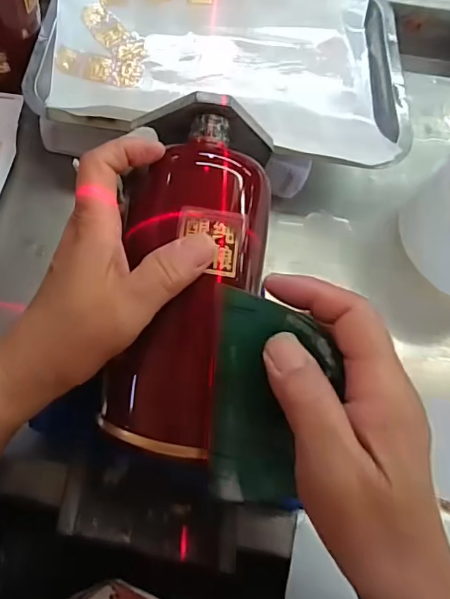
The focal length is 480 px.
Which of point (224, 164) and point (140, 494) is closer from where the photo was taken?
point (224, 164)

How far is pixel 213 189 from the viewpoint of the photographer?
0.894 feet

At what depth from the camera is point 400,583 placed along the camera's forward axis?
0.730ft

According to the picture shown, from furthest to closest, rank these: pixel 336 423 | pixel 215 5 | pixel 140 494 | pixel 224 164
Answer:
pixel 215 5 > pixel 140 494 > pixel 224 164 > pixel 336 423

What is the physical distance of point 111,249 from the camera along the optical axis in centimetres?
23.6

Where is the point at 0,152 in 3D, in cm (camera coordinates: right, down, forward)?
(-18.6, -12.1, 35.9)

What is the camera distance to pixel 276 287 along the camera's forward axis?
0.249 m

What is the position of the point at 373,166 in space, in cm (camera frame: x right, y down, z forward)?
(10.5, -10.2, 37.4)

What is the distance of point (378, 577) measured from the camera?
0.223 meters

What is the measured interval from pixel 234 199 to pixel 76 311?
11.3 centimetres

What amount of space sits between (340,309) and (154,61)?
275mm

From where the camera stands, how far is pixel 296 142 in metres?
0.373

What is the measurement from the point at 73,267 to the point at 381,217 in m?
0.290

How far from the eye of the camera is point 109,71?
369 mm

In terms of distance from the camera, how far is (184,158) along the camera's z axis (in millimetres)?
278

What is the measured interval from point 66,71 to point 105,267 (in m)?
0.223

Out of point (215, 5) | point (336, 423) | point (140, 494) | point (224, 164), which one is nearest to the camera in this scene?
point (336, 423)

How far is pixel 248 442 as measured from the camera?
25.4 centimetres

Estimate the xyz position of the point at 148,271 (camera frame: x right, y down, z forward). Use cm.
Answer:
(-3.7, -1.5, 22.7)

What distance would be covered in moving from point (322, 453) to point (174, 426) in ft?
0.269

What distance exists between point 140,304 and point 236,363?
54 mm
